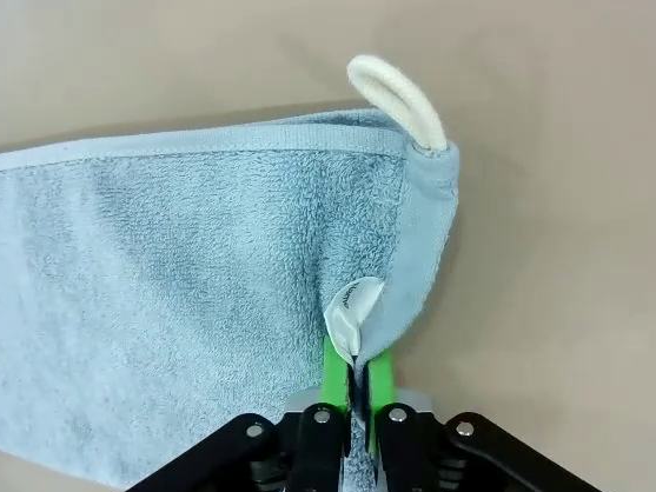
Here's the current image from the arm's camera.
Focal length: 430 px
[request] Distance of the small white tag at (355,306) relative to the cloth at (171,281)?
[reply] 6.7 cm
[request] Which object has the greater depth, the small white tag at (355,306) or point (625,412)?
[reply] point (625,412)
[request] Would you say the cloth at (171,281) lies more than 30 cm from where the camera is?
[reply] no
[request] What distance separates point (651,391) from point (179,60)?
[reply] 24.5 cm
[request] I'd like to know how much farther point (179,60) is than point (172,472) from where the camera is.
[reply] 5.8 cm
